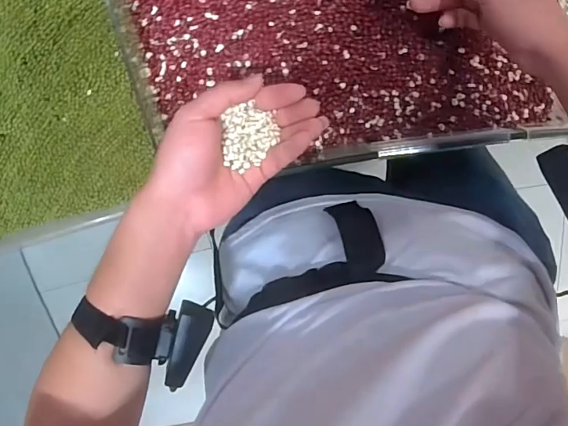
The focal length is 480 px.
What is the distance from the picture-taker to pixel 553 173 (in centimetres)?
32.9

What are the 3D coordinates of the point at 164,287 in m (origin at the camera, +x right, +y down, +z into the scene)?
(-0.092, 0.054, 0.357)

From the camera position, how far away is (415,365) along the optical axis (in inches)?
10.29

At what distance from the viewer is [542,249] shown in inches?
19.42

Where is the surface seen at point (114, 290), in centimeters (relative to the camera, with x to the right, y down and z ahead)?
(-12.6, 5.3, 33.9)

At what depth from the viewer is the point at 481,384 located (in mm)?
256

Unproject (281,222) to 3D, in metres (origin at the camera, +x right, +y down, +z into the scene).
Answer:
(-0.002, 0.010, 0.474)

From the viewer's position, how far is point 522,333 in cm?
31.8

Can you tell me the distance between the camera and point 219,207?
366 mm

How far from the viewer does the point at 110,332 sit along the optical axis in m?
0.319

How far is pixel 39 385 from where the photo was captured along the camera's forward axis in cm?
32.5

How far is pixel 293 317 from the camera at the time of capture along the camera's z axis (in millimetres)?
337
